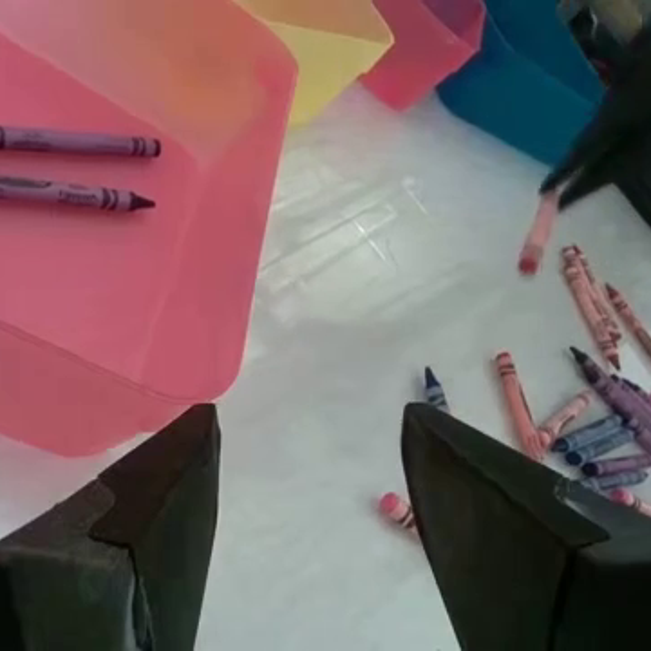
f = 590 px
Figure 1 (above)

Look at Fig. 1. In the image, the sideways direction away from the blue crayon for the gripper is left.
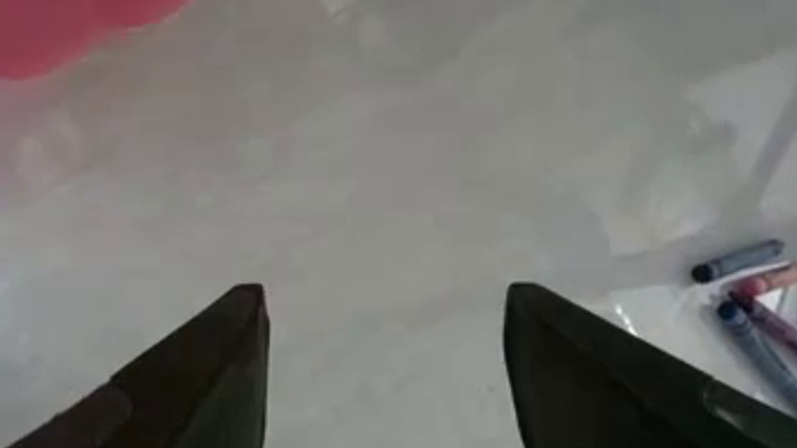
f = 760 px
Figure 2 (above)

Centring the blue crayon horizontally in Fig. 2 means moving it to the left.
